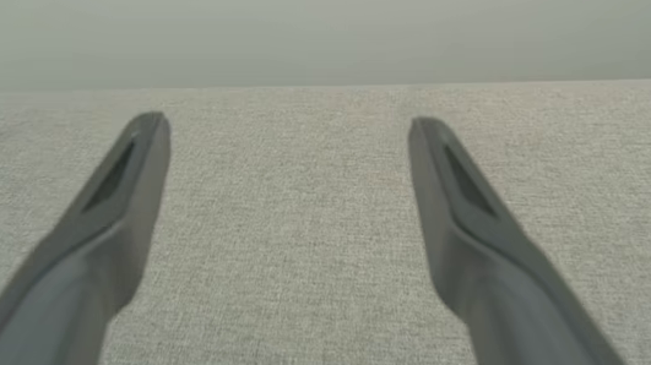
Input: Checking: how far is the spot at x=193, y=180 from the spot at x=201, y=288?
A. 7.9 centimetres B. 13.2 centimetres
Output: A
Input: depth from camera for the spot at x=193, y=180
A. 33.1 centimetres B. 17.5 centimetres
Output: A
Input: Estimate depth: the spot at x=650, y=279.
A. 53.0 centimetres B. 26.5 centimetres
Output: B
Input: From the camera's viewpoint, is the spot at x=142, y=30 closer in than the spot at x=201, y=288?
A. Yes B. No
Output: B
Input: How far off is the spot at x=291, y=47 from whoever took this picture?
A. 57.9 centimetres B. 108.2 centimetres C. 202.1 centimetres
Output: A
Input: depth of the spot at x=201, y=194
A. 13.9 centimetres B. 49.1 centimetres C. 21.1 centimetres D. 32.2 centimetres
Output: D
